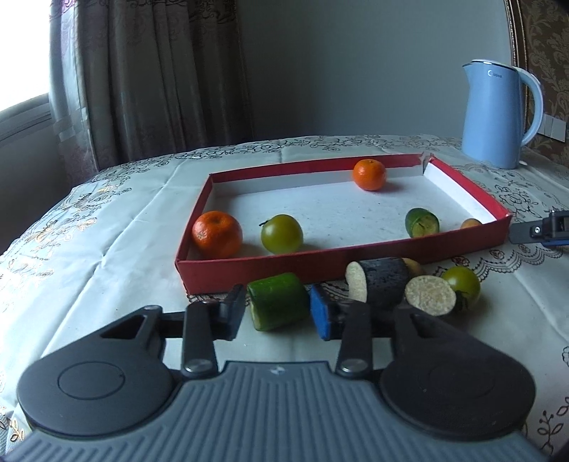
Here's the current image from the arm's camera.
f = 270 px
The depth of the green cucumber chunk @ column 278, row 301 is 154 millimeters.
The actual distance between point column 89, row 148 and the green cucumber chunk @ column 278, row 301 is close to 713 millimeters.
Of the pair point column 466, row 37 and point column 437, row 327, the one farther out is point column 466, row 37.
